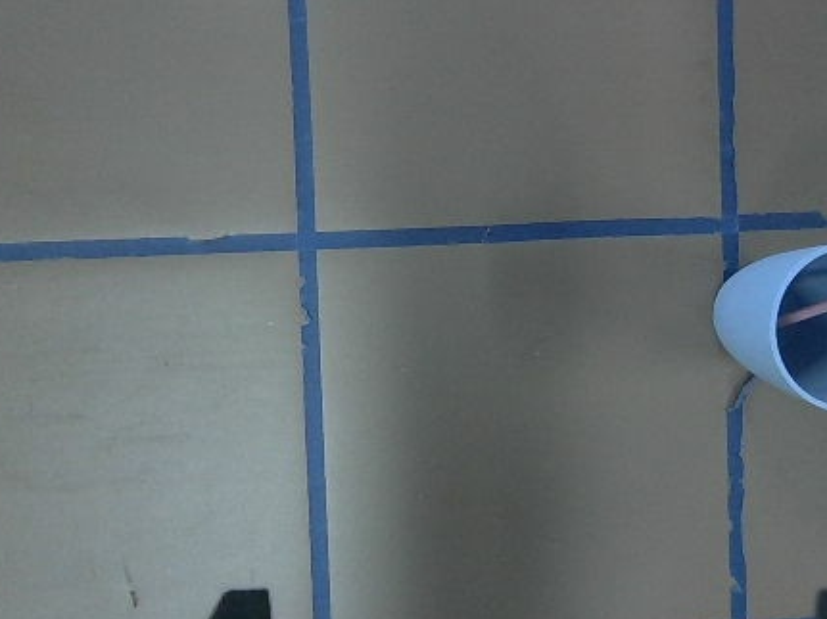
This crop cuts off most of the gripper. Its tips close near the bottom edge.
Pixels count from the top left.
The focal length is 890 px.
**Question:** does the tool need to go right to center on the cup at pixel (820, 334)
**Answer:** yes

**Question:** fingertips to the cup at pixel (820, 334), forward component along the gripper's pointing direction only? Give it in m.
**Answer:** 0.332 m

